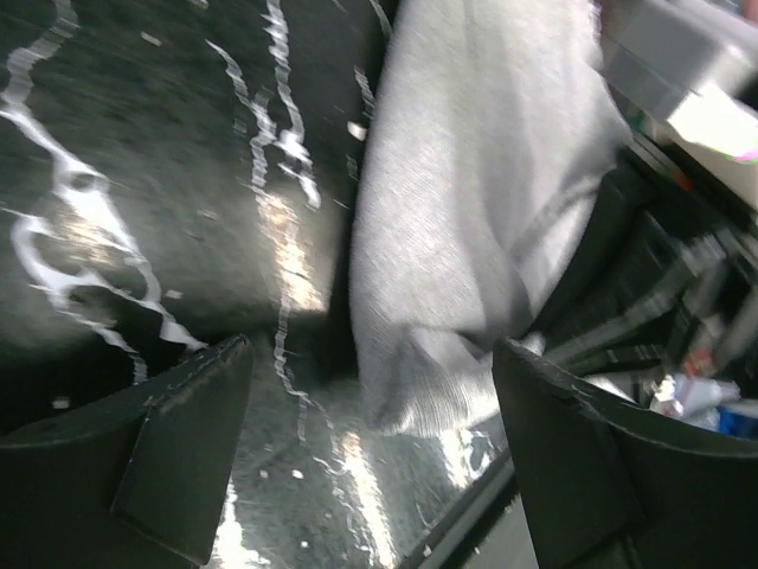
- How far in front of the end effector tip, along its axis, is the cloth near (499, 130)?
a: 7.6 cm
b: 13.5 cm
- b: 13.5 cm
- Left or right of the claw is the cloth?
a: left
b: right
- b: right
